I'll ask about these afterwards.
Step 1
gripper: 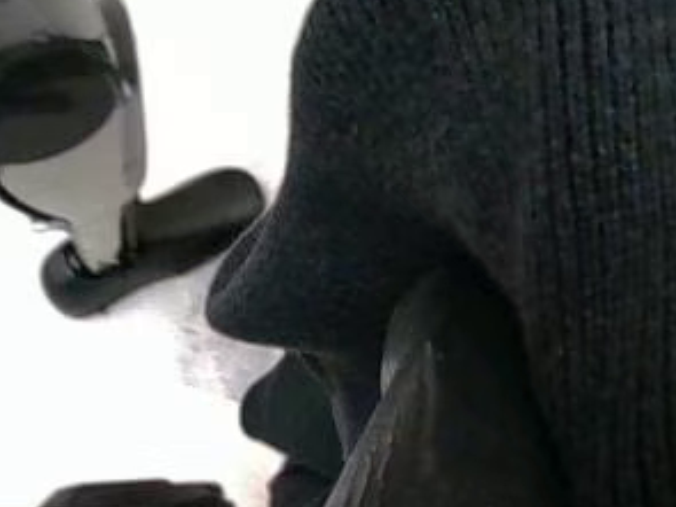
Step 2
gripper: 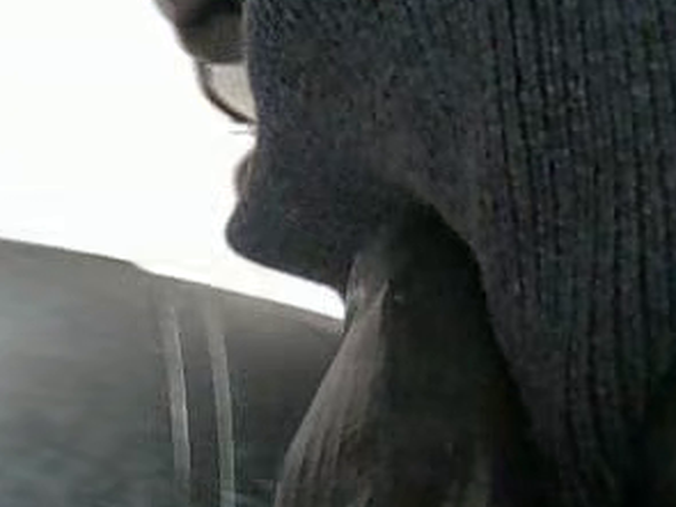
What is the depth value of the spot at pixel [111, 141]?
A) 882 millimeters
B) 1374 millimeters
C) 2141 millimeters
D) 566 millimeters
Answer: A
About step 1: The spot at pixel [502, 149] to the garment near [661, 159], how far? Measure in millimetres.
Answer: 11 millimeters
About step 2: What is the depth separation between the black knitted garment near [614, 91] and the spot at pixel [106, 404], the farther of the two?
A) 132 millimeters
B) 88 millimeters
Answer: A
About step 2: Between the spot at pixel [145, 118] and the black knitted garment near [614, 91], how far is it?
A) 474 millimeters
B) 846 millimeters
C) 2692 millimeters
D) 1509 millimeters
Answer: B
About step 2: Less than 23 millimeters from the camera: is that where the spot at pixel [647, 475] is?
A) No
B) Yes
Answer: A
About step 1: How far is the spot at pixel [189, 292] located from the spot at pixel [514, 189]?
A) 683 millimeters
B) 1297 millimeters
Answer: A
